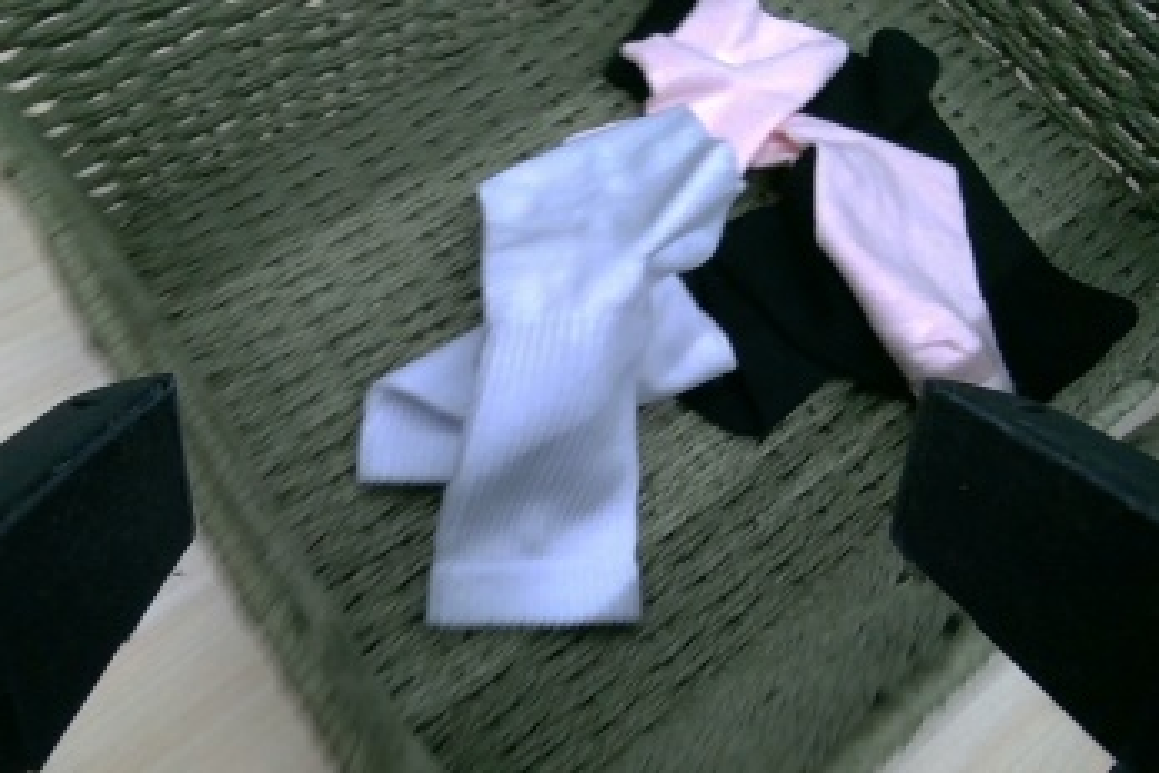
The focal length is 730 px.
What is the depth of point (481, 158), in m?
0.295
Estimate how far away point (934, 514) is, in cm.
8.5
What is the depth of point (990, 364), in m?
0.243
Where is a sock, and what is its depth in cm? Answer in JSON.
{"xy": [604, 211], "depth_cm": 23.2}
